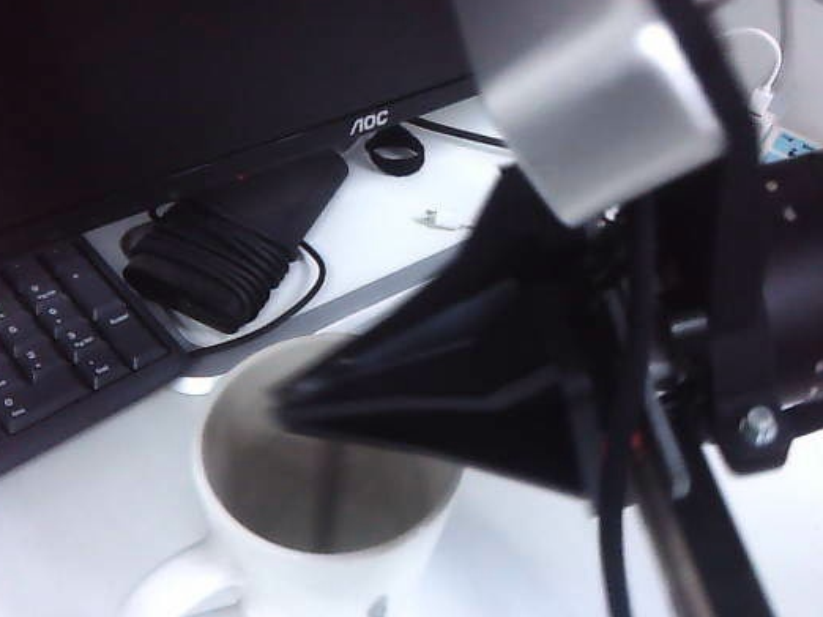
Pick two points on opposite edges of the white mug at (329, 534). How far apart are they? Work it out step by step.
Real span ≈ 7.8 cm
Edge pixels: (195, 476), (419, 573)
Span in pixels = √((419 - 195)² + (573 - 476)²) = 244 px
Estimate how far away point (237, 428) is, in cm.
24.0
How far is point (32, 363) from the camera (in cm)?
33.3
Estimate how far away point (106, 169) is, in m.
0.298
